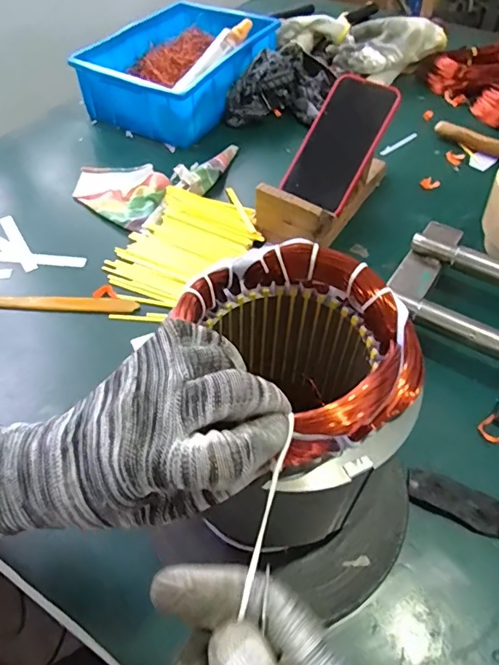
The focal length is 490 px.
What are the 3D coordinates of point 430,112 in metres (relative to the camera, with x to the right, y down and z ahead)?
(0.277, -0.336, 0.750)

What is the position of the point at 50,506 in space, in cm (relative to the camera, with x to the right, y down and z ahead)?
(-9.4, 8.2, 23.1)

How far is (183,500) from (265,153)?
0.604m

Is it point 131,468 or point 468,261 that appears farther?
point 468,261

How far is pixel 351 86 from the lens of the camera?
1.894ft

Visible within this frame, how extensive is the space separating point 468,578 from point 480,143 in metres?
0.573

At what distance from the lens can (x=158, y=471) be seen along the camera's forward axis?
199mm

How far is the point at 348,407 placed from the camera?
0.233 m

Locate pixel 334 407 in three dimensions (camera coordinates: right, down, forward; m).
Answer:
(0.040, 0.035, 0.232)

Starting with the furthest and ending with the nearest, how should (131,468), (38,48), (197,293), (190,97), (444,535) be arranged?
(38,48) → (190,97) → (444,535) → (197,293) → (131,468)

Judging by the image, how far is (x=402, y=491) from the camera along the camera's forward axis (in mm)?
377

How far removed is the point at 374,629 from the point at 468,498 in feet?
0.389

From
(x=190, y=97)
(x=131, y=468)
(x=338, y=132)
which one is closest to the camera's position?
(x=131, y=468)

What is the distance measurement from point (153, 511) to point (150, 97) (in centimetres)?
59.4

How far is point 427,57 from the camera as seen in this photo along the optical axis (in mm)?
827

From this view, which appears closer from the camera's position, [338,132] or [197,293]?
[197,293]

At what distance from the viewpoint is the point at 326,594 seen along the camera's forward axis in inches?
13.01

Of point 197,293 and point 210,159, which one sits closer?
point 197,293

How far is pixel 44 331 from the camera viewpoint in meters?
0.486

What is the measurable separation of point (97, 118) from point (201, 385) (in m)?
0.663

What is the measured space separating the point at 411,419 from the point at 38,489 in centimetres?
19.4

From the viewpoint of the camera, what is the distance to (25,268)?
0.542 meters

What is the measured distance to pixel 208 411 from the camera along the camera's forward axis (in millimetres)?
207
